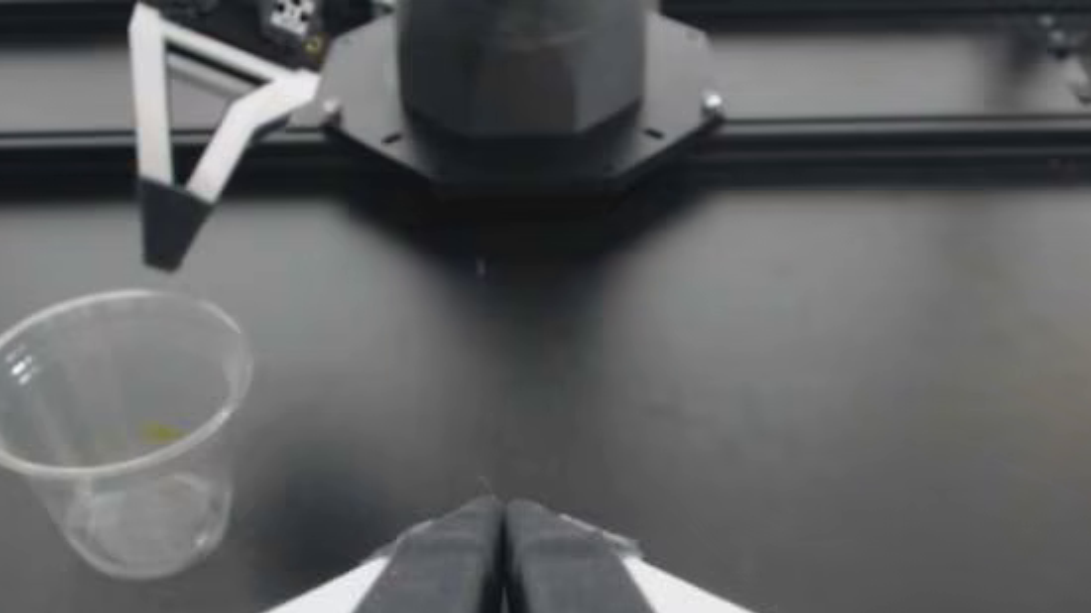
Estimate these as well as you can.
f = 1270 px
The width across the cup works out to 9.6 cm.
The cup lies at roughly 46.4 cm from the camera.
